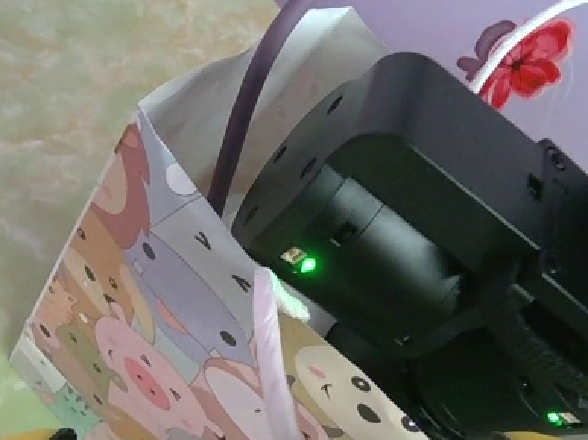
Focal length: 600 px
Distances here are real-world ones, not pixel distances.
How far do you reckon point (x=64, y=141) is from point (x=122, y=160)? Reply in plain English.
Answer:
Looks like 12.0 inches.
Point (x=11, y=198): less than 9 inches from camera?
Answer:
no
What's farther from the viewpoint: point (x=104, y=301) or point (x=286, y=196)? Reply in plain English.
Answer:
Point (x=104, y=301) is further.
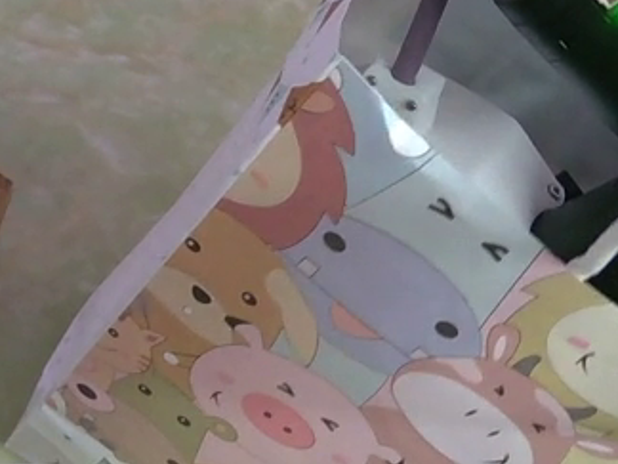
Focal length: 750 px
How far do you reckon point (x=159, y=168) is from point (x=494, y=232)? Reply in plain English.
Answer:
Looks like 13.5 inches.
Point (x=494, y=232): less than 4 inches from camera?
Answer:
no
What's farther from the viewpoint: point (x=159, y=168) or point (x=0, y=270)? Reply in plain English.
Answer:
Point (x=159, y=168) is further.
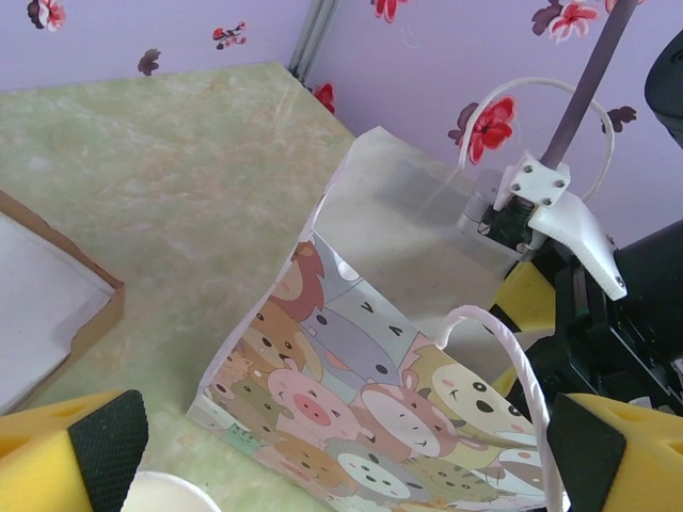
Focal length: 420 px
How far do you reckon point (x=211, y=123) is from point (x=212, y=486)? Reply in plain English.
Answer:
Looks like 18.7 inches.
Point (x=296, y=435): less than 20 inches from camera?
Answer:
yes
What's farther from the viewpoint: point (x=347, y=50) or point (x=426, y=446)? Reply in plain English.
Answer:
Point (x=347, y=50) is further.
